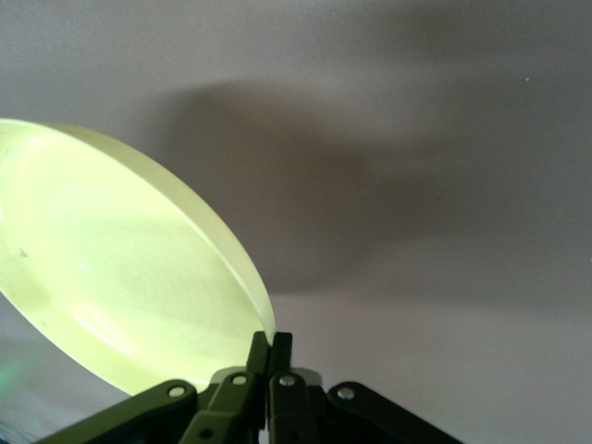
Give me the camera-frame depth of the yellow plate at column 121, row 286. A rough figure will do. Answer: 7 in
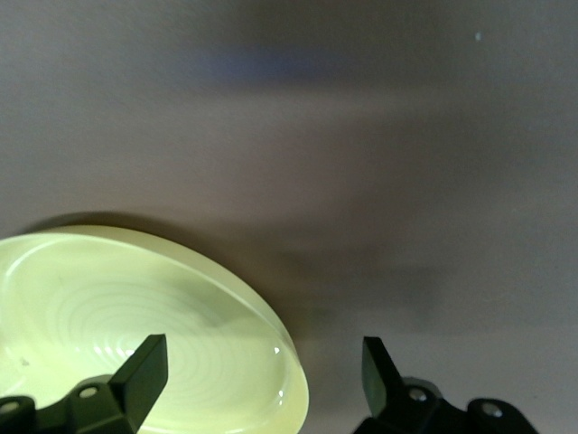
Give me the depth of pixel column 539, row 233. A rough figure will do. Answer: 5 in
